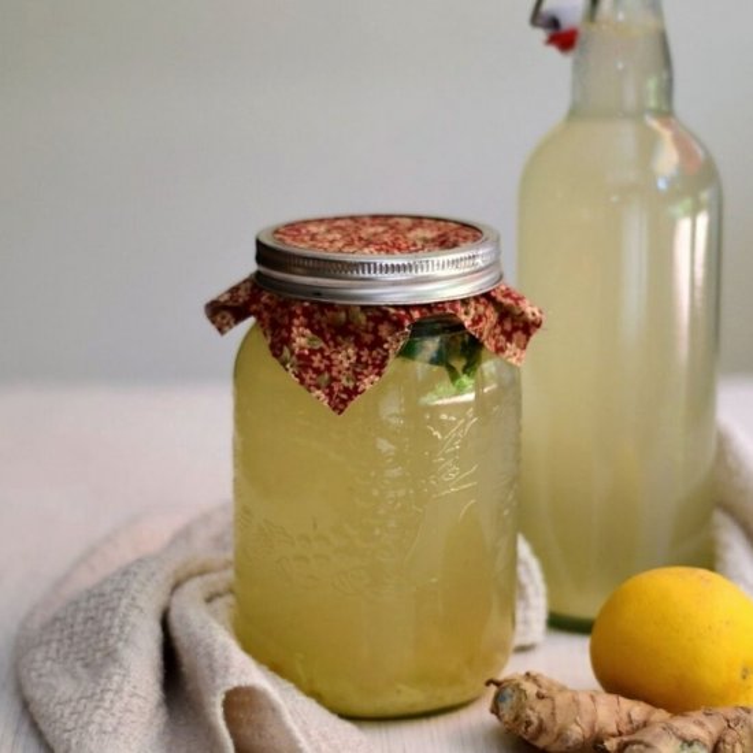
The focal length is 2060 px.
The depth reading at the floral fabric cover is 743 mm.
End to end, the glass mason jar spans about 186 mm.
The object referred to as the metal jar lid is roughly 89 mm long.
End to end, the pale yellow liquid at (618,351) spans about 242 mm.
